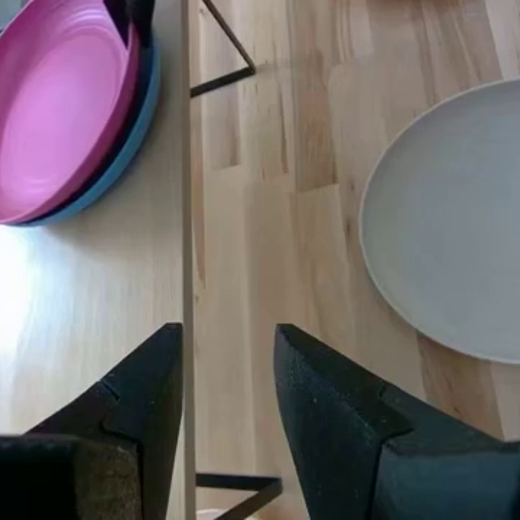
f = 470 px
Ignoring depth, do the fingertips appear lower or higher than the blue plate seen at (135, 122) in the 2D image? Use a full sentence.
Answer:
The fingertips are lower in the 2D image.
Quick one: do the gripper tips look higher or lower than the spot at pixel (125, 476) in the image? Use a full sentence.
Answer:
The gripper tips are higher in the image.
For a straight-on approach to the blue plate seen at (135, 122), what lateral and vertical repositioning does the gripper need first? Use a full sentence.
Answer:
The gripper is lined up with the blue plate seen at (135, 122) once it moves 1.9 inches to the left and 1.5 inches up.
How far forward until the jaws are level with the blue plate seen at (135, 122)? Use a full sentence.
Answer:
Measured along the approach axis, the fingertips are short of the blue plate seen at (135, 122) by 8.8 inches.
